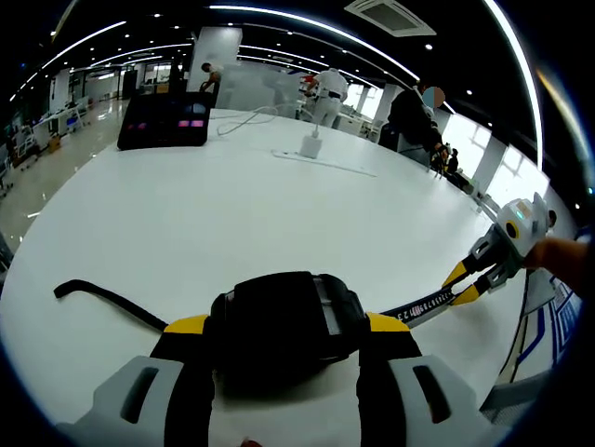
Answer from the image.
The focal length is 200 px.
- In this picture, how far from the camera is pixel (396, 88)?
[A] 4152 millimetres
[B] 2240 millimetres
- [A]
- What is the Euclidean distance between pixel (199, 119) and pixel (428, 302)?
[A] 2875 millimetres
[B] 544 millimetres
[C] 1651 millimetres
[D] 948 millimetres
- [B]
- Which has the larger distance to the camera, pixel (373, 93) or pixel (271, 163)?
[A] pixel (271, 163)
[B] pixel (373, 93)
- [B]
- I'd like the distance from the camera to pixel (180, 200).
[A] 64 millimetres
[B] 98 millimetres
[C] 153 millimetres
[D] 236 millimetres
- [D]
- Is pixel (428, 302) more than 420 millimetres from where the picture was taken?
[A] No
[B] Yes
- [A]
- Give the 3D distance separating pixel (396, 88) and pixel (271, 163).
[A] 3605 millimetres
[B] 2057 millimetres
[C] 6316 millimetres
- [C]
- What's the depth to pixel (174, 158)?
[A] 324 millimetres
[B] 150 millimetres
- [A]
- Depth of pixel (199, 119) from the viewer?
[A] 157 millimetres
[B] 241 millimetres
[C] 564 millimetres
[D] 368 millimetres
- [D]
